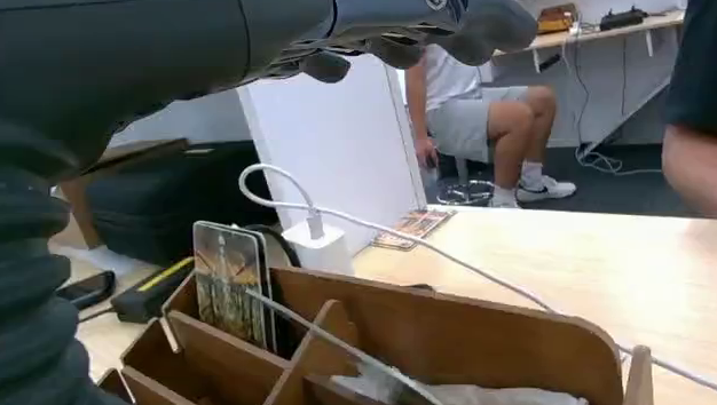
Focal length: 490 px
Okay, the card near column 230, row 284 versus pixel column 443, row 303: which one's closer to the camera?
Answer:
pixel column 443, row 303
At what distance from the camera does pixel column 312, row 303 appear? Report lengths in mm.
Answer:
201
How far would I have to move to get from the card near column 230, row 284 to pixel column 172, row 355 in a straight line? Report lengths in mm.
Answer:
57
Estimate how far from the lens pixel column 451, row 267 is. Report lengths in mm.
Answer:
444
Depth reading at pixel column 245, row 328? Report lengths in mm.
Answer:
222
